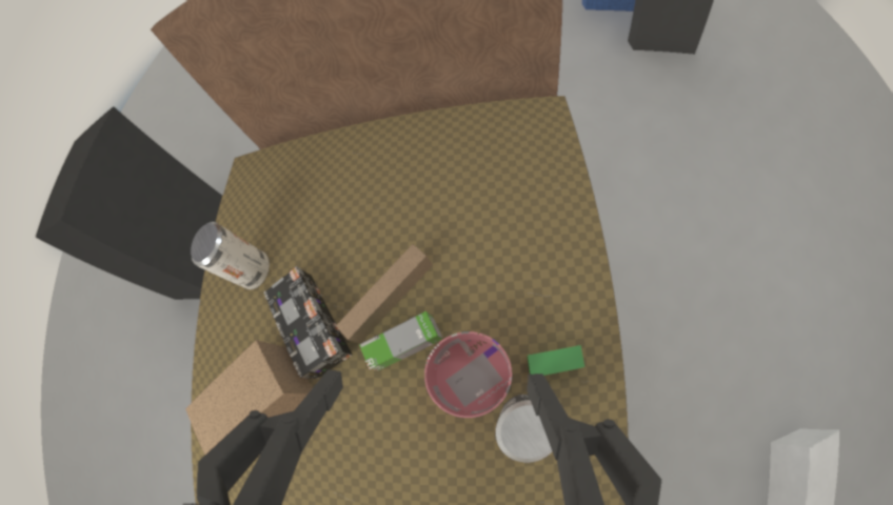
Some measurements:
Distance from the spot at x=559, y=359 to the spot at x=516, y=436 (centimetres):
14.1
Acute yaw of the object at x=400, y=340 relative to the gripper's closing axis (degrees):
27
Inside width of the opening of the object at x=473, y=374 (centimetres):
8.9
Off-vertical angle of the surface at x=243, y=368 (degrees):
90
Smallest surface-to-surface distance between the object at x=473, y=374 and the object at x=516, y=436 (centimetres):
0.6
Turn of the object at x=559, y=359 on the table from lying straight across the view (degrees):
6
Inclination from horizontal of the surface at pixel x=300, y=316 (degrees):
0
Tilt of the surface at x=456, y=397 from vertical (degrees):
90
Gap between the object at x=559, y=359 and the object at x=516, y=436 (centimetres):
2.0
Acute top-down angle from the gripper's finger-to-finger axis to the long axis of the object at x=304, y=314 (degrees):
55
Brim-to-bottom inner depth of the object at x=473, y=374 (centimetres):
4.8
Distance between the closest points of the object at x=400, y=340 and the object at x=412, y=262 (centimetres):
1.5
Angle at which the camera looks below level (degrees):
66
